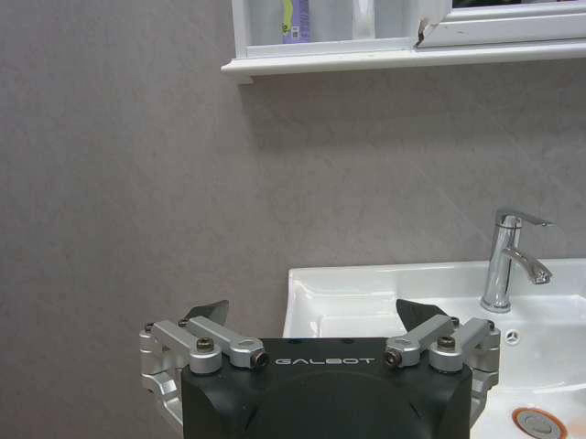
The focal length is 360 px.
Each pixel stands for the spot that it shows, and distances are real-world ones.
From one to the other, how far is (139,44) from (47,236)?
43.9cm

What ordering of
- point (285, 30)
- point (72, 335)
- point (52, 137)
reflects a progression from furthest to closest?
point (72, 335) > point (52, 137) > point (285, 30)

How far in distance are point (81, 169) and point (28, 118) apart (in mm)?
133

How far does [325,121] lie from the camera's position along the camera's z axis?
2.201 feet

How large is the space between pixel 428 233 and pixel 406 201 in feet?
0.27

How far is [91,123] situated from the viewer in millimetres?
689

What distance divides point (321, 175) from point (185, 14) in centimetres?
37.8

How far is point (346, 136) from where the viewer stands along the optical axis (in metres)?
0.68

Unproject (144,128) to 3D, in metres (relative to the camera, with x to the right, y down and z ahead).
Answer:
(-0.289, -0.183, 0.688)

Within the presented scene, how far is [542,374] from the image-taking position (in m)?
0.62

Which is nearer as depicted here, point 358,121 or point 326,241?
point 358,121

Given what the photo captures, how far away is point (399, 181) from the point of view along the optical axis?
695mm

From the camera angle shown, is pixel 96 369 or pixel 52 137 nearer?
pixel 52 137

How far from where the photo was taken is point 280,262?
747 millimetres

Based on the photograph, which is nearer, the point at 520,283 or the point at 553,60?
the point at 553,60

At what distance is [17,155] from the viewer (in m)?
0.71

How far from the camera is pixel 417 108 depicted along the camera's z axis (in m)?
0.66

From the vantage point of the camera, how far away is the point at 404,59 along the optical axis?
0.53m

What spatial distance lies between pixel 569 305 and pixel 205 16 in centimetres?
86.3

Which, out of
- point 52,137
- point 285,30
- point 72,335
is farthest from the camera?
point 72,335

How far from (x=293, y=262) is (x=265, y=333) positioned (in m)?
0.18

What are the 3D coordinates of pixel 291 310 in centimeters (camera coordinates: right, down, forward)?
(-0.5, 15.3, 63.5)

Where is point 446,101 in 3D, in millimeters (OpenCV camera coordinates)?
(278, -225, 655)
